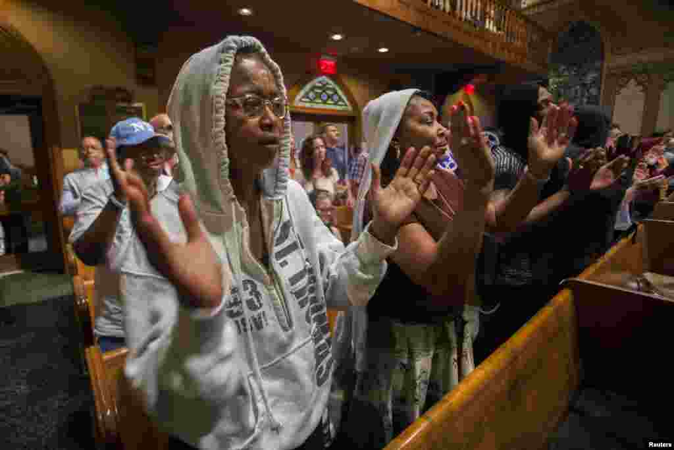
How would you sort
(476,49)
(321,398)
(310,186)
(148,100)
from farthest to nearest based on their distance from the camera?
(476,49)
(148,100)
(310,186)
(321,398)

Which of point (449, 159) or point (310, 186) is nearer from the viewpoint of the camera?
point (449, 159)

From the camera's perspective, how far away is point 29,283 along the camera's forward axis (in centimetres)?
421

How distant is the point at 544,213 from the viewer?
63.7 inches

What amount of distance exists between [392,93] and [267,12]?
403cm

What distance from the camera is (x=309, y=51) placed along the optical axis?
6.17m

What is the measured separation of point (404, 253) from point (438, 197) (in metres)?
0.30

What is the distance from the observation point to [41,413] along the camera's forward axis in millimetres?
2061

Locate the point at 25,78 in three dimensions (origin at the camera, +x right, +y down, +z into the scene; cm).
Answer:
(-348, -164, 388)

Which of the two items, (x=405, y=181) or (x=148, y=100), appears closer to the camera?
(x=405, y=181)

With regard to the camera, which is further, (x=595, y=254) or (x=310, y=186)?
(x=310, y=186)

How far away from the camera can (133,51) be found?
4.40m

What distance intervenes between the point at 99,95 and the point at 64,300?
2.38 metres

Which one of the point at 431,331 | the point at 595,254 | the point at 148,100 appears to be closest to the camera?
the point at 431,331

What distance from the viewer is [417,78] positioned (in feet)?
26.5

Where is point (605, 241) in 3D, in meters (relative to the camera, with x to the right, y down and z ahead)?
(1.49, 0.09, 1.92)

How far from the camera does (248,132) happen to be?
78 cm

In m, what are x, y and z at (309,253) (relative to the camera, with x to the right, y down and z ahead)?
(-0.08, 0.08, 0.96)

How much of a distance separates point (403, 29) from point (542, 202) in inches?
180

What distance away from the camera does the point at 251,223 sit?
2.90 ft

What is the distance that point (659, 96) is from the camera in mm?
8500

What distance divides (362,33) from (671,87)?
8.22 meters

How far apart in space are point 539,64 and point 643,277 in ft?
27.6
